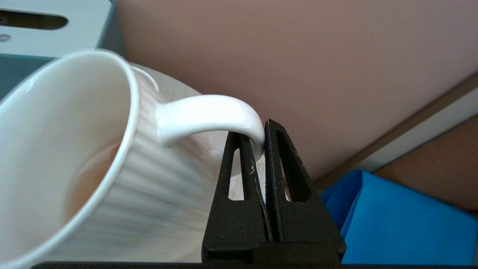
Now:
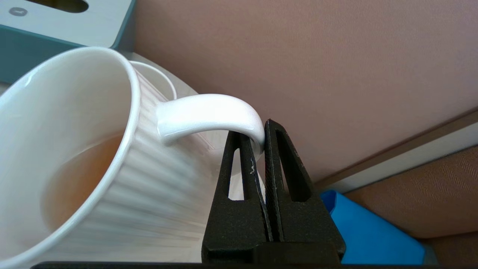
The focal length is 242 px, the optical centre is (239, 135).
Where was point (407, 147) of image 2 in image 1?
[434, 110]
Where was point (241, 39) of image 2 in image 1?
[228, 26]
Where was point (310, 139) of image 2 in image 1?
[324, 119]
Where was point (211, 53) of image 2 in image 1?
[202, 47]
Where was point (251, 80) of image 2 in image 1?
[248, 67]
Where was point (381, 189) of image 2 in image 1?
[413, 161]
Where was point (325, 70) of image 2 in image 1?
[323, 41]
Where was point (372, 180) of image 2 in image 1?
[401, 152]
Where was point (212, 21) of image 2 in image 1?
[195, 13]
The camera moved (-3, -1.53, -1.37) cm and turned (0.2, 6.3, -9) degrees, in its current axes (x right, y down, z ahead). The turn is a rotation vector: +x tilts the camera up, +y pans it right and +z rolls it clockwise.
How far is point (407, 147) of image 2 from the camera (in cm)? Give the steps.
Match in image 1: (434, 110)
Lens distortion: small
With the camera's turn undone = (434, 110) rotated by (-0.2, -6.3, 9) degrees = (395, 139)
Shift in x = 395 - 407 = -12 px
Pixels from centre = 395 - 239 = 156 px
Depth = (focal length * move right - pixels from centre * move ahead) / shift = (242 * (-3) - 156 * (-1.37)) / (-12) = (-726 - (-213.72)) / (-12) = -512.28 / (-12) = 42.7 cm
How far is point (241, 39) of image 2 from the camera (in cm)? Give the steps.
Match in image 1: (228, 26)
Lens distortion: small
With the camera's turn undone = (228, 26) rotated by (-0.2, -6.3, 9) degrees = (219, 24)
Shift in x = 219 - 241 = -22 px
Pixels from centre = 219 - 239 = -20 px
Depth = (focal length * move right - pixels from centre * move ahead) / shift = (242 * (-3) - (-20) * (-1.37)) / (-22) = (-726 - 27.4) / (-22) = -753.4 / (-22) = 34.2 cm
